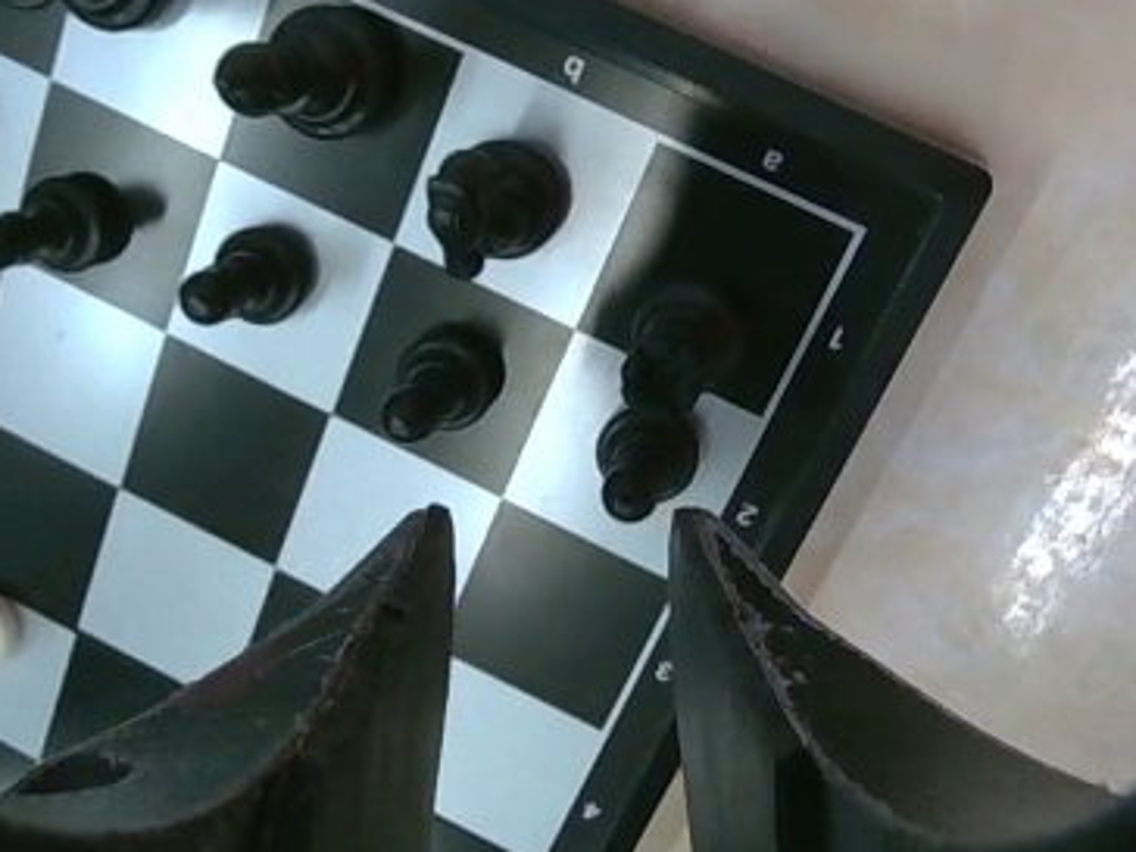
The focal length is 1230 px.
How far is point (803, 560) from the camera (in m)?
0.209
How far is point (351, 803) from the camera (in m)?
0.077
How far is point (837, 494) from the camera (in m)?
0.205
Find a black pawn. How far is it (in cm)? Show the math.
Pixel: (647, 454)
Edges: (647, 410), (647, 516)
Apparent size = 516 − 410 = 106 px
Physical size ≈ 1.6 cm
Distance = focal length × physical size ÷ apparent size = 1230 × 1.6 ÷ 106 = 18.6 cm
